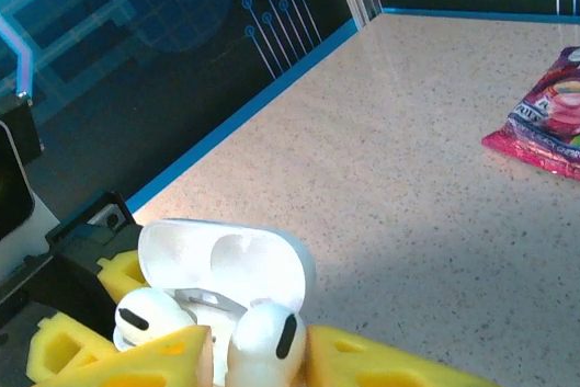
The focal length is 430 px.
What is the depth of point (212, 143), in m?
0.70
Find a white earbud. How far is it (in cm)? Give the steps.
Position in the image: (268, 340)
Endpoints: (228, 351), (294, 376)
Span in pixels = √((294 − 228)² + (376 − 351)²) = 71 px
Physical span ≈ 1.4 cm
Distance = focal length × physical span ÷ span in pixels = 430 × 1.4 ÷ 71 = 8.5 cm
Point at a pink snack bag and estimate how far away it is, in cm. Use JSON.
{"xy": [550, 132], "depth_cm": 35.5}
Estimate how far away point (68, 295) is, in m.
0.15
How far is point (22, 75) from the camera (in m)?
0.57
